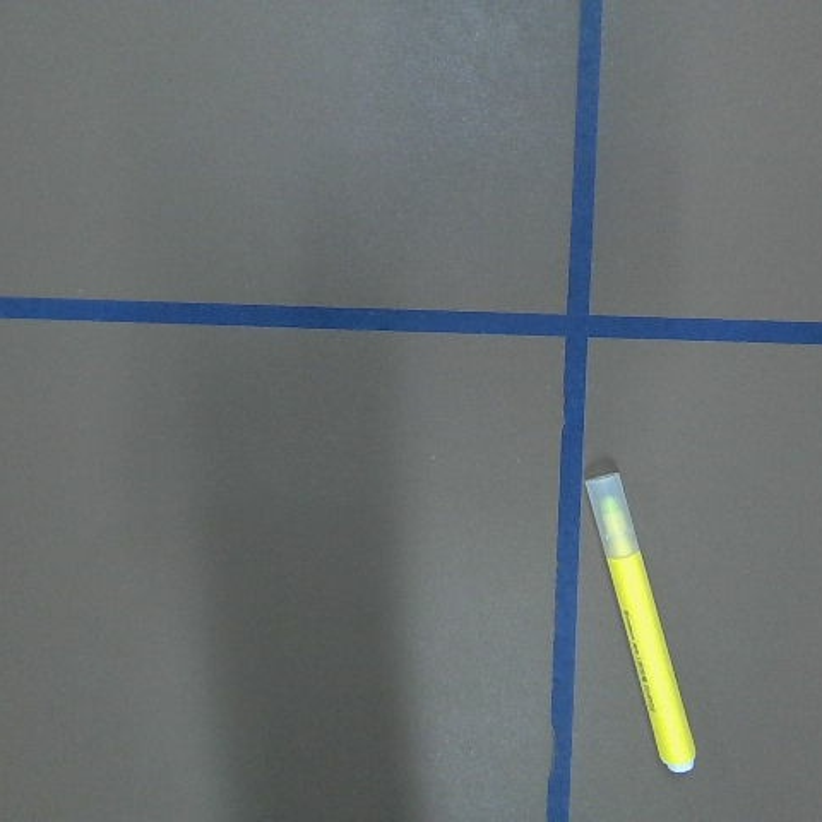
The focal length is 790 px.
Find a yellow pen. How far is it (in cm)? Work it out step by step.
Location: (641, 625)
Edge pixels: (601, 474), (682, 771)
Span in the image = √((682 − 601)² + (771 − 474)²) = 308 px
Actual span ≈ 13.7 cm
Depth = focal length × actual span ÷ span in the image = 790 × 13.7 ÷ 308 = 35.1 cm
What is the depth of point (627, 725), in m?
0.364
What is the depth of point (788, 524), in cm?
36.0
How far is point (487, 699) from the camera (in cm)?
36.6
